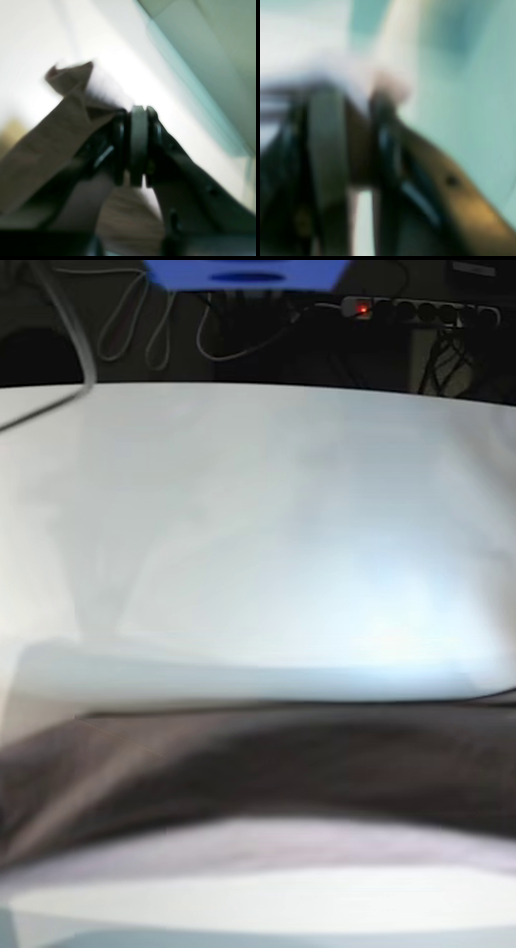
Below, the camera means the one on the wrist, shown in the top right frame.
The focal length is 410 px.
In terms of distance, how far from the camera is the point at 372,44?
0.482 meters

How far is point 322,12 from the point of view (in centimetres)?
48.5

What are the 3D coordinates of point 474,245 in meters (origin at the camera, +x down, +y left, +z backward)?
(0.019, -0.014, -0.065)

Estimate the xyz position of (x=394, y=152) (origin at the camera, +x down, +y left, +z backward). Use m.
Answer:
(0.006, -0.001, -0.094)

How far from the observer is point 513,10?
0.405 m

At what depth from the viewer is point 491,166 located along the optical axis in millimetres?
373

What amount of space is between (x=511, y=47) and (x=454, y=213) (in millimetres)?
348

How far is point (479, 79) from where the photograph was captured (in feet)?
1.465

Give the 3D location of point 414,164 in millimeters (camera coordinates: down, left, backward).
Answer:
(8, -5, -88)

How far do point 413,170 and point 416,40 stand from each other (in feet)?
1.436

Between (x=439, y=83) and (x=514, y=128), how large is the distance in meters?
0.146

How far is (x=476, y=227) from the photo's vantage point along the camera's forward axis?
0.227 ft

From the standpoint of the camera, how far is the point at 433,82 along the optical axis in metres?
0.481

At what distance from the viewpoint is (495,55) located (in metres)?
0.420

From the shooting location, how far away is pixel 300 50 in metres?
0.446
